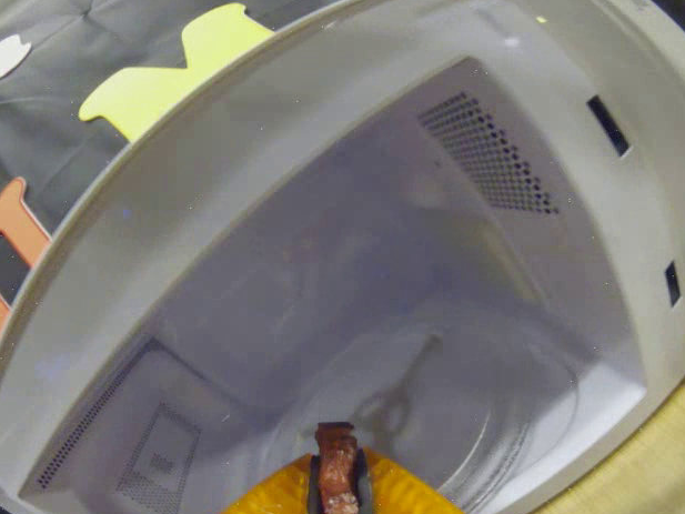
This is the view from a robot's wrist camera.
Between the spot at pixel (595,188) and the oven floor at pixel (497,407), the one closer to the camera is the spot at pixel (595,188).
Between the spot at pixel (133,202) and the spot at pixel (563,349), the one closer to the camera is the spot at pixel (133,202).
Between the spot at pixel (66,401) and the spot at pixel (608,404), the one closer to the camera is the spot at pixel (66,401).
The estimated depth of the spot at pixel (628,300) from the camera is 10.6 cm.
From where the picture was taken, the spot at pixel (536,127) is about 9.3 cm away.
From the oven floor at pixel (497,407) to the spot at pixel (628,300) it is 11.5 cm.
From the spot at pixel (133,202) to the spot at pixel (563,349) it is 22.5 cm.
